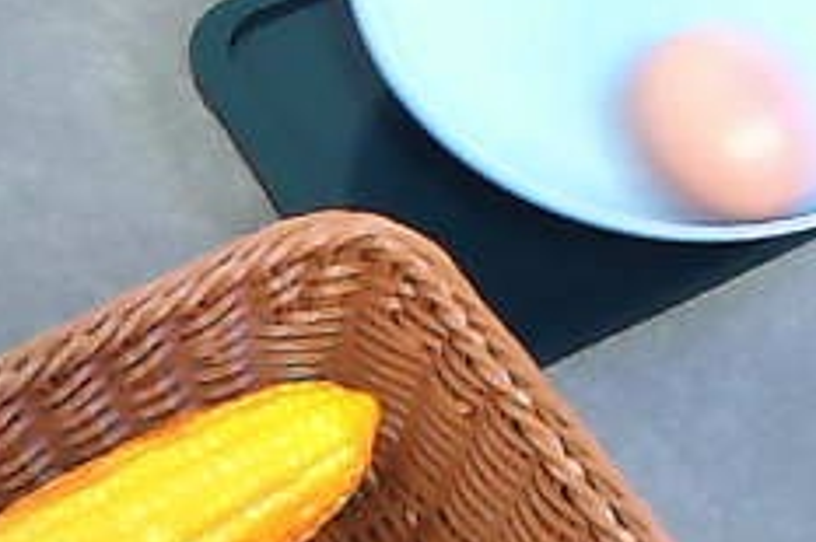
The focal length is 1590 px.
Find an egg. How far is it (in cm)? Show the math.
Pixel: (726, 131)
Edge pixels: (647, 153), (806, 100)
Apparent size = √((806 - 647)² + (153 - 100)²) = 168 px
Real size ≈ 5.4 cm
Distance from the camera = focal length × real size / apparent size = 1590 × 5.4 / 168 = 51.1 cm
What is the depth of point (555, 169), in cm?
48.7
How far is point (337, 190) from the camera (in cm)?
49.7
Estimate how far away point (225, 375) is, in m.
0.424
